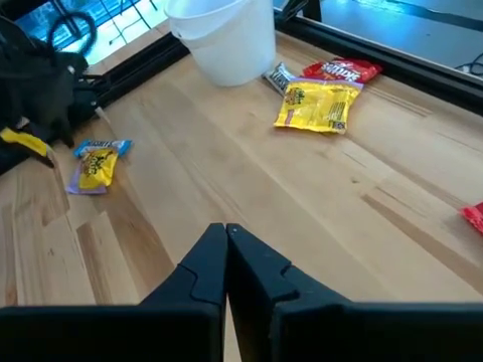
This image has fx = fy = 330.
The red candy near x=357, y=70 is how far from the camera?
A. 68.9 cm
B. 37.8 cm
B

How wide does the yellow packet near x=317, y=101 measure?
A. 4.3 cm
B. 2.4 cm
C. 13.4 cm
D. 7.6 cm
D

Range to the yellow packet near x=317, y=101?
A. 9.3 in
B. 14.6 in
B

